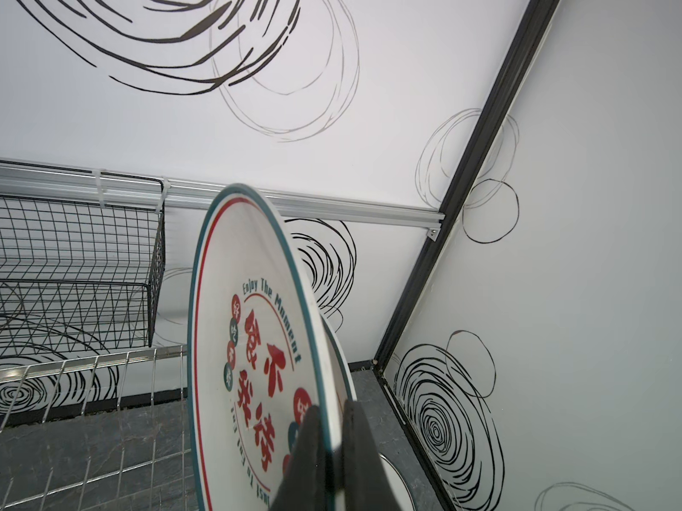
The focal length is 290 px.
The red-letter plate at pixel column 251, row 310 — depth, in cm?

16.0 cm.

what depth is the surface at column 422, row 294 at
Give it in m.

0.705 m.

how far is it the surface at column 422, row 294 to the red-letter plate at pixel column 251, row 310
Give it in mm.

602 mm.

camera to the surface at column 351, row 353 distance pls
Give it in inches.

30.7 in.

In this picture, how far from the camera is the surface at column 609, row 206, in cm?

39.5 cm.

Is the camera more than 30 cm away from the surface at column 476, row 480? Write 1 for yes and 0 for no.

1

